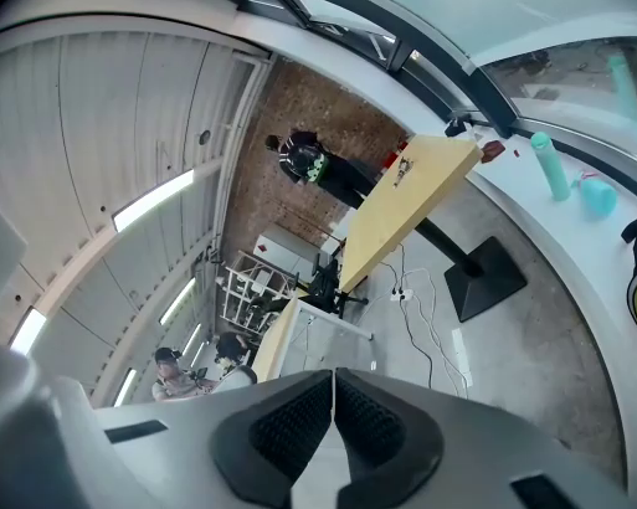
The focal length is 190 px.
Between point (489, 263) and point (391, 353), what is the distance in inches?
36.97

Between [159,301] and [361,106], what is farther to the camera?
[159,301]

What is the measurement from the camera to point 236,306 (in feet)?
18.33

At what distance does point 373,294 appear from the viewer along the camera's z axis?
192.4 cm

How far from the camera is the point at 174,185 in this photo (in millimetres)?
2100

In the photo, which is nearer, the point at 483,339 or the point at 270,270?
the point at 483,339

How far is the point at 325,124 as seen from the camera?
278.2 cm

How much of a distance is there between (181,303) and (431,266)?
5.83 meters

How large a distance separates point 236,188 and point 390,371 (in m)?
4.16

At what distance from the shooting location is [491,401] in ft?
1.60

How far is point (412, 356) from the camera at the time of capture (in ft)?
3.48

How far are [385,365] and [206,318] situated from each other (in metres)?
6.51

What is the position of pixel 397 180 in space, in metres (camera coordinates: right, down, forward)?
(0.344, -0.333, 0.768)

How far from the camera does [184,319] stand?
4914 mm

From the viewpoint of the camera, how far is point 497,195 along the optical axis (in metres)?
0.78

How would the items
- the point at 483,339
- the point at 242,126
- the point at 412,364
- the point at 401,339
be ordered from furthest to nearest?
the point at 242,126 > the point at 401,339 > the point at 412,364 > the point at 483,339

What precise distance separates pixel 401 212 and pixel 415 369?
1.03 m

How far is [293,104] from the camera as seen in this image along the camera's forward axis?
2.67 meters

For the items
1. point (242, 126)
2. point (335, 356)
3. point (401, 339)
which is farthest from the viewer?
point (242, 126)

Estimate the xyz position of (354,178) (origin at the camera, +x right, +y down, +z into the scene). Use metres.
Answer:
(0.433, -0.953, 2.242)

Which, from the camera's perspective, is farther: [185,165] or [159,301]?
[159,301]

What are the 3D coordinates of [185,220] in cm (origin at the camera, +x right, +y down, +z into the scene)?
(-269.2, -74.0, 343.7)

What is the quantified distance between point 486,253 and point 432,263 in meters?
0.47
